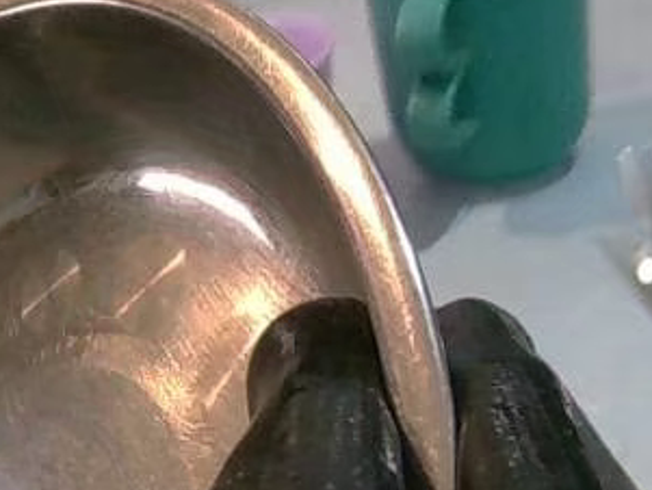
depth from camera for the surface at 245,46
roughly 0.097 m
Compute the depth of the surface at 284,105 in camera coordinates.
roughly 0.091 m
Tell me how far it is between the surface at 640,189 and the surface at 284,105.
roughly 0.244 m
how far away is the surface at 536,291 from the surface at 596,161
roughly 0.092 m
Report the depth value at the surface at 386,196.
roughly 0.083 m
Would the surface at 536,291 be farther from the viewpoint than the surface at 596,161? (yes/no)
no
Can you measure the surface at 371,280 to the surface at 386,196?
roughly 0.009 m
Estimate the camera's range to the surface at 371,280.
roughly 0.078 m
